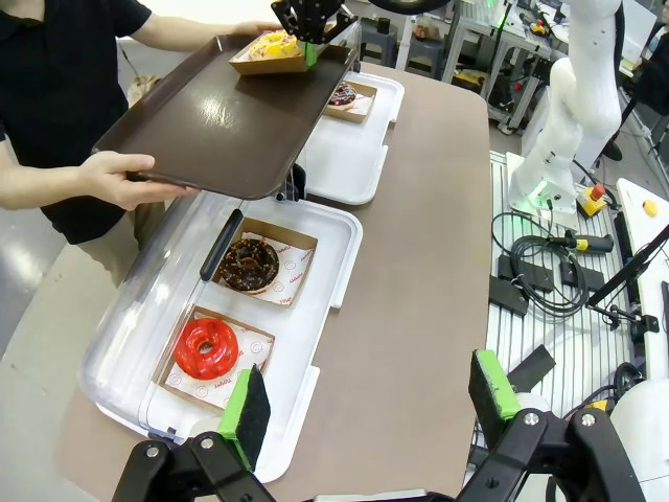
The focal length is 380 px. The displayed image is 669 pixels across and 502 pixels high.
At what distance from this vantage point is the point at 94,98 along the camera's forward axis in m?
0.541

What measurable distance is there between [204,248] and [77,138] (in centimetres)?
31.1

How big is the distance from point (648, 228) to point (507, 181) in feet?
1.645

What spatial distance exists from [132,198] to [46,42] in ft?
1.074

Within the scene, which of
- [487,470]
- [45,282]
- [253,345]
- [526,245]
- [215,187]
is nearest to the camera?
[487,470]

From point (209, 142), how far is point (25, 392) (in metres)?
1.549

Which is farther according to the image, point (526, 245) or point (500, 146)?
point (500, 146)

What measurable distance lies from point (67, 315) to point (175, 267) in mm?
1256

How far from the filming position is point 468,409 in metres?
0.520

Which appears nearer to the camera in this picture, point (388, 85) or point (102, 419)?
point (102, 419)

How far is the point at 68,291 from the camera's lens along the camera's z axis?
1453 mm

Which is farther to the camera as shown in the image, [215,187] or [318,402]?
[318,402]

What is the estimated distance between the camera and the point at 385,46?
2362mm

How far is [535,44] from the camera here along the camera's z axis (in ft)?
5.788

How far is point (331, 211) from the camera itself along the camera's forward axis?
0.658m

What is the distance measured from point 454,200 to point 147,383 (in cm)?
65.0

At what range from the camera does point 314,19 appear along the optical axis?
444 millimetres

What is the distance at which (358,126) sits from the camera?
2.704ft

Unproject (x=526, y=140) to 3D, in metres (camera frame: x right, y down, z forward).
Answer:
(1.332, -0.796, 2.303)

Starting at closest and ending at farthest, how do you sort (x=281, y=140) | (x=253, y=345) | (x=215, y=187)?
1. (x=215, y=187)
2. (x=281, y=140)
3. (x=253, y=345)

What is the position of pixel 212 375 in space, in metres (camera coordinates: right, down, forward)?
(-0.164, 0.163, 0.481)

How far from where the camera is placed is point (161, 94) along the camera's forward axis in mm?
524

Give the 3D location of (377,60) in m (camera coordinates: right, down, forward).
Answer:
(0.328, -1.442, 2.527)
